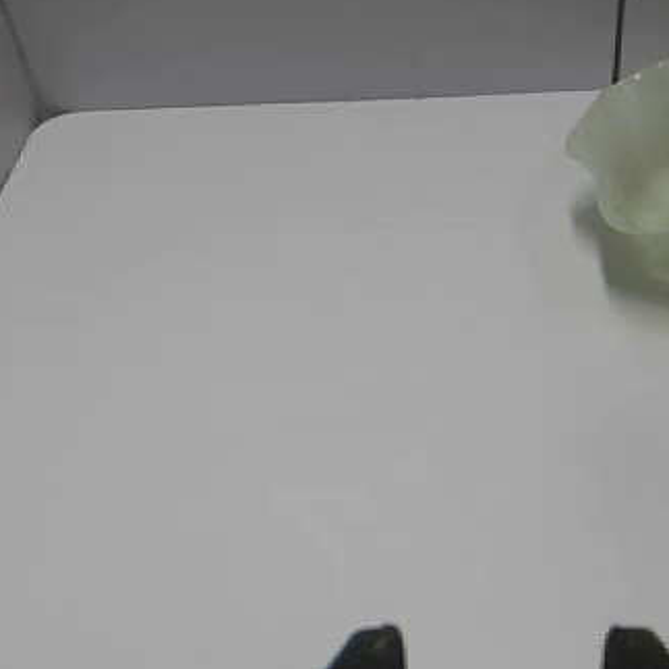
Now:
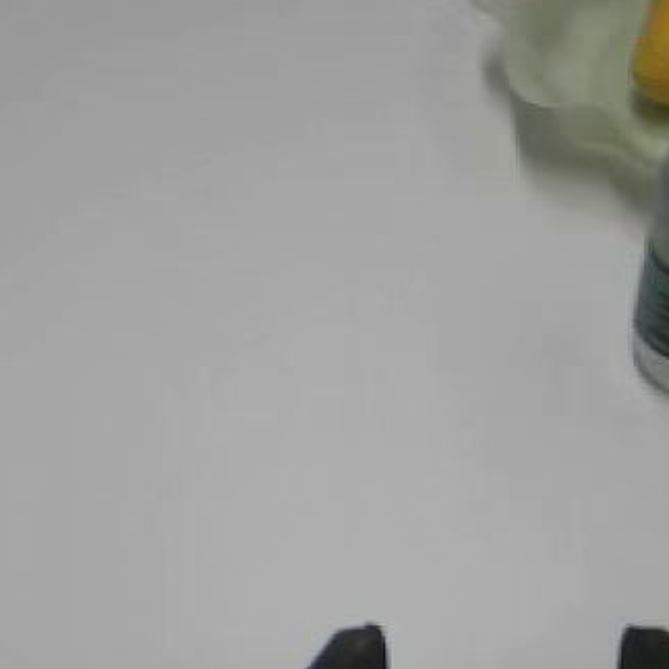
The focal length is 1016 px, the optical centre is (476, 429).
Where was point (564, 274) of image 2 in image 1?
[646, 384]
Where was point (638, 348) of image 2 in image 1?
out of view
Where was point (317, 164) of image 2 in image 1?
[424, 289]
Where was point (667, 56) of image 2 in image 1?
out of view
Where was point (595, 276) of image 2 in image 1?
out of view
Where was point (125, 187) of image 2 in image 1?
[253, 301]
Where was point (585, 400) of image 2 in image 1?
[665, 491]
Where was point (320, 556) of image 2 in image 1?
[414, 613]
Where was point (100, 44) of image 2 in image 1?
[239, 191]
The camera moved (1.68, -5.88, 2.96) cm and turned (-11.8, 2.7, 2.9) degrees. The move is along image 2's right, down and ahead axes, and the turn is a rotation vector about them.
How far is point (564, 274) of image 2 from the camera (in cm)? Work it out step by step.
Match in image 1: (646, 384)
Lens distortion: small
With the camera's turn undone = (646, 384) rotated by (11.8, -2.7, -2.9) degrees = (594, 163)
Disparity in y = 163 - 274 = -111 px
Pixels from centre = 163 - 429 = -266 px
Depth = (focal length · move down - pixels from centre · move ahead) / disparity = (1016 · (-5.88) - (-266) · 2.96) / (-111) = (-5974.08 - (-787.36)) / (-111) = -5186.72 / (-111) = 46.7 cm
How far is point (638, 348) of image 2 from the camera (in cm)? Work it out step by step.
Match in image 1: out of view, so can't triangulate
Depth by eye ≈ 42.1 cm
